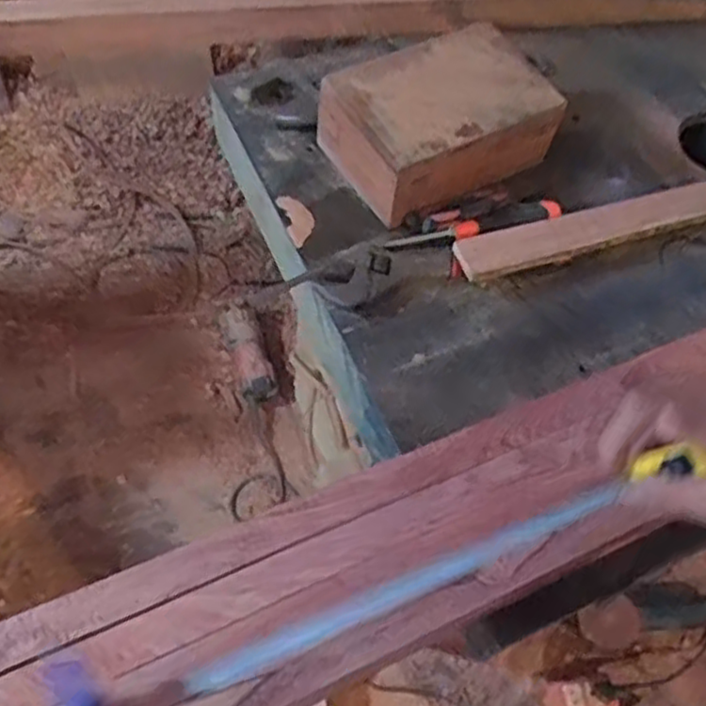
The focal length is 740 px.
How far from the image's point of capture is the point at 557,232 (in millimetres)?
727

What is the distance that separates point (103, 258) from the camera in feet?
5.230

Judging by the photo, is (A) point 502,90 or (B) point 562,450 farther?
(A) point 502,90

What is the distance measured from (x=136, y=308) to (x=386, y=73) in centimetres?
98.5

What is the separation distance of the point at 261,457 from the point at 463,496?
96.2cm

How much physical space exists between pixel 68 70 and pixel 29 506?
2.981ft

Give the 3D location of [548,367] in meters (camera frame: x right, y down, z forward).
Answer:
(0.184, 0.014, 0.694)

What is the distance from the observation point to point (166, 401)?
4.819 feet

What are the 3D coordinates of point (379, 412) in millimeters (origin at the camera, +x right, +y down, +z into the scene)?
(24, 54, 662)

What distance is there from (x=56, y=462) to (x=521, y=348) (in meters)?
1.013

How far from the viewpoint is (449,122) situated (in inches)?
27.89

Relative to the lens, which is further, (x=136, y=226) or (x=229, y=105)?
(x=136, y=226)

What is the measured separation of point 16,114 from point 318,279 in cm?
121.5

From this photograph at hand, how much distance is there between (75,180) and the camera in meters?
1.642

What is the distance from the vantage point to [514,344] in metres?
0.701

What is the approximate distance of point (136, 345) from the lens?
150.4 centimetres

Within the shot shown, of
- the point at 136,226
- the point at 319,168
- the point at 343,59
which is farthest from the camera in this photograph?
the point at 136,226

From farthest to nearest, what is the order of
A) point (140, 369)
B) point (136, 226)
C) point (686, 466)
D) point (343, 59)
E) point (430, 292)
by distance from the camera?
point (136, 226) → point (140, 369) → point (343, 59) → point (430, 292) → point (686, 466)

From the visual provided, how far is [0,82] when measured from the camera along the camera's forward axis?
156.7 cm

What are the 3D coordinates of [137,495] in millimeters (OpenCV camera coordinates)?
(-402, 266, 1373)

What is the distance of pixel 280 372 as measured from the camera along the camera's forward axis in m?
1.561

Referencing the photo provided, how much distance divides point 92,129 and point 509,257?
122.0 cm

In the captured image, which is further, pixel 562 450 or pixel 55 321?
pixel 55 321
